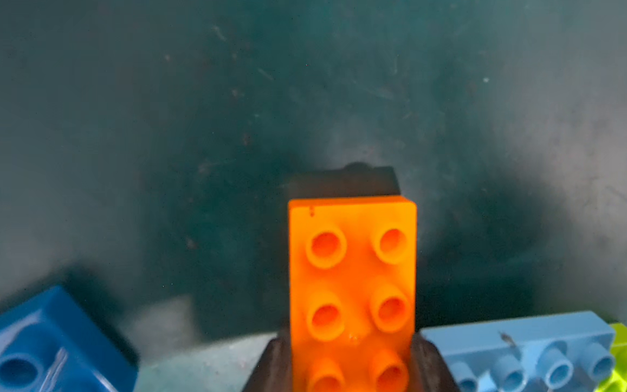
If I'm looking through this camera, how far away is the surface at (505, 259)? Roughly 11.2 cm.
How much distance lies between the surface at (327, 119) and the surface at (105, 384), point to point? The distance is about 7.8 cm.
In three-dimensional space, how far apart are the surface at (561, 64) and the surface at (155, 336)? Roughly 13.0 cm in a straight line.
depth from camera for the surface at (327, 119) 8.8 cm or so.
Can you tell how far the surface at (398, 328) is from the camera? Its depth is about 8.9 cm.
